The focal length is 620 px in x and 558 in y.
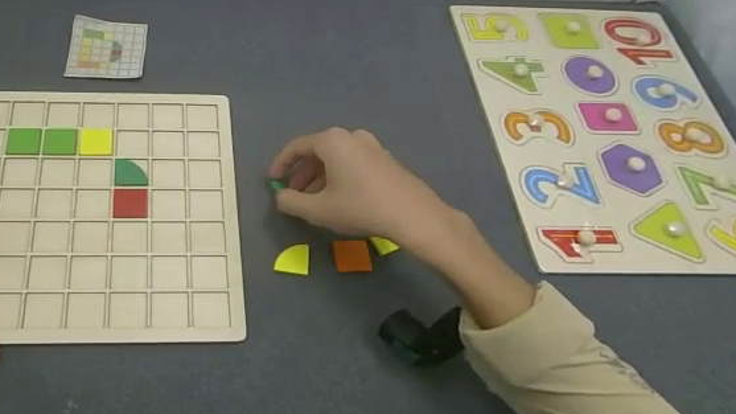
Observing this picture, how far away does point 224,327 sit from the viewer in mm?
443

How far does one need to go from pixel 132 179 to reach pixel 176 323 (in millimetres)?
125

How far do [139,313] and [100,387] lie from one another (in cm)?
5.7

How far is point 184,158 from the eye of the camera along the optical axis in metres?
0.484

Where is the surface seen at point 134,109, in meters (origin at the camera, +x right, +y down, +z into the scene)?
(-0.189, -0.086, 0.486)

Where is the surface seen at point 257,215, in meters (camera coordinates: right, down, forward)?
(-0.084, 0.009, 0.485)

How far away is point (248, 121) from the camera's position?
0.515m

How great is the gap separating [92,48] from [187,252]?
226 mm

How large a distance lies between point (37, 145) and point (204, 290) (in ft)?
0.602

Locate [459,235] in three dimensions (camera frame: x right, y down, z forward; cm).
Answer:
(4.9, 1.6, 39.5)

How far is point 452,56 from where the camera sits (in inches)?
24.36

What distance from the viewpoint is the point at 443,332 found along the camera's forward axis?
0.433 m

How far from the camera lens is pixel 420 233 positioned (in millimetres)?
390

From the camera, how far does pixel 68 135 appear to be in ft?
1.502

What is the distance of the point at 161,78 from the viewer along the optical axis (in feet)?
1.678

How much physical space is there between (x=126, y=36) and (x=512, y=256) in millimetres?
381

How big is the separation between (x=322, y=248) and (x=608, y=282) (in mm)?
220

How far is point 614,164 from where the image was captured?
0.610m
